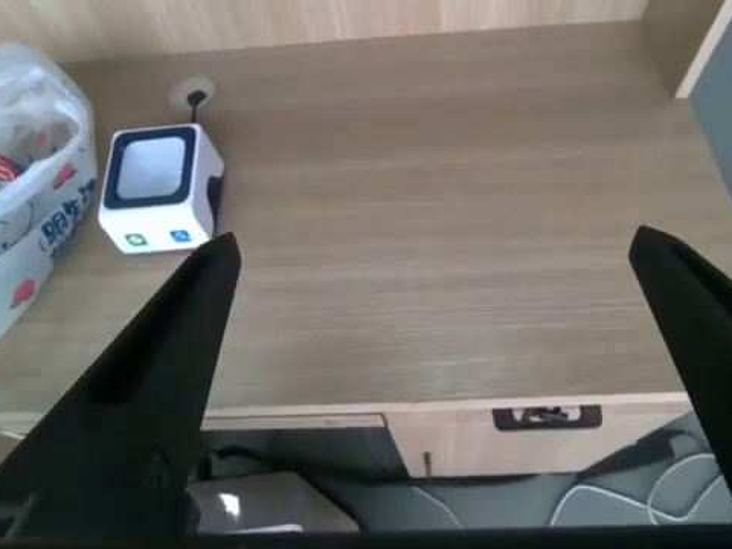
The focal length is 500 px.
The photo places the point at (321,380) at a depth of 43.4 cm.
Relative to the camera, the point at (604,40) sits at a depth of 60.6 cm.
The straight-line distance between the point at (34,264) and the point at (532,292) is 47.7 cm.
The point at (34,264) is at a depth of 49.4 cm.
